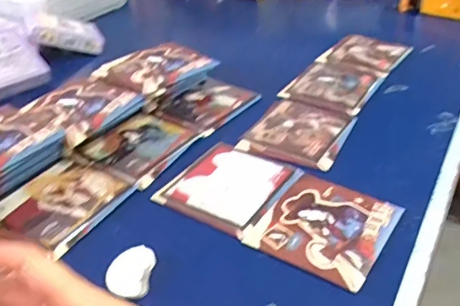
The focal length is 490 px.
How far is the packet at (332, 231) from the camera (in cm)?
47.7
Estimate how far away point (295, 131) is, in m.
0.61
